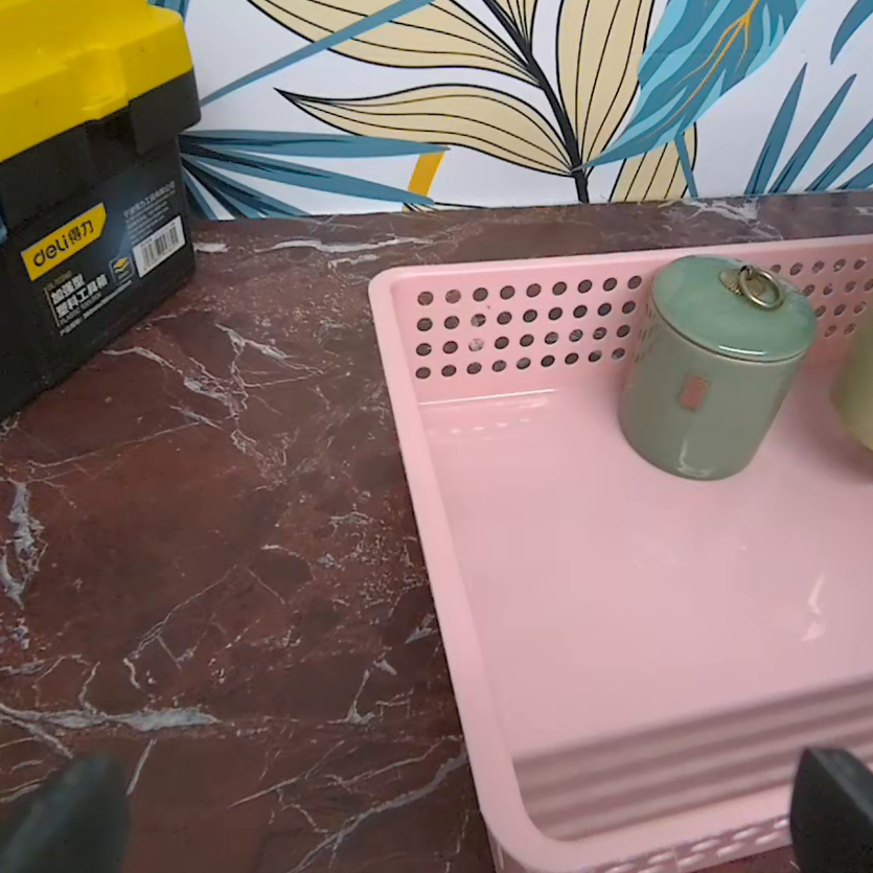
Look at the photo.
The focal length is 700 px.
**Please estimate the real-world length of the olive canister at (719, 355), taking its longest visible dimension. Measure in millimeters. Roughly is fine. Leave out the unit.**
107

**Depth of the olive canister at (719, 355) from the viewer? Measure in millimeters. Roughly is fine. Leave out the unit.**
326

**Compared to 30mm, is the olive canister at (719, 355) wider? Write 1 for yes and 0 for no.**
1

